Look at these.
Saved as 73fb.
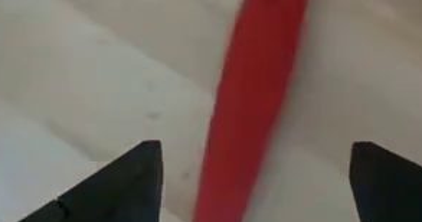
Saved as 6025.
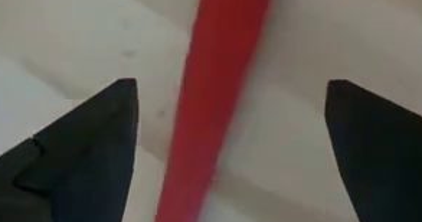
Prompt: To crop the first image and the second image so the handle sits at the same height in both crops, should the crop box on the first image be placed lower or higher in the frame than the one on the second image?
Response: Lower.

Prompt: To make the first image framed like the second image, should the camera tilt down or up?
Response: Down.

